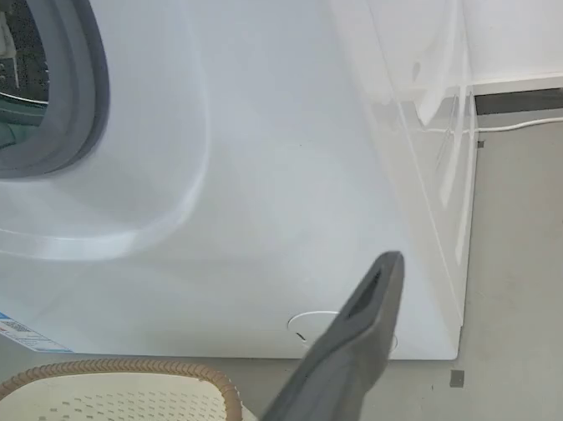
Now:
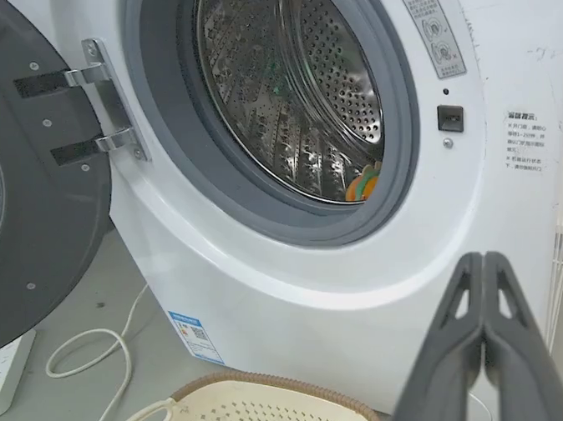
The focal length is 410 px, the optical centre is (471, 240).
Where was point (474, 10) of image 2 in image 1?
out of view
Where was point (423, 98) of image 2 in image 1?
out of view
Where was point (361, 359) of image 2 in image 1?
[204, 308]
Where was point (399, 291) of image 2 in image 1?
[184, 204]
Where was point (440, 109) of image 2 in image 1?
out of view
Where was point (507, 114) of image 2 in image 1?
out of view
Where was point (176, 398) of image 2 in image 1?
out of view
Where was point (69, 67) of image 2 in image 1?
out of view
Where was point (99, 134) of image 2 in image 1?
out of view
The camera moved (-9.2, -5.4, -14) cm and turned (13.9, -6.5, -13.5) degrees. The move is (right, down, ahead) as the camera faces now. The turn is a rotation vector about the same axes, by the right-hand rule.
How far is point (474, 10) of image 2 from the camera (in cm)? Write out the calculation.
Same point in image 1: out of view, so can't triangulate
Estimated depth: about 27.9 cm
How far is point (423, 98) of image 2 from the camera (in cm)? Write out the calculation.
Same point in image 1: out of view, so can't triangulate
Estimated depth: about 34.6 cm
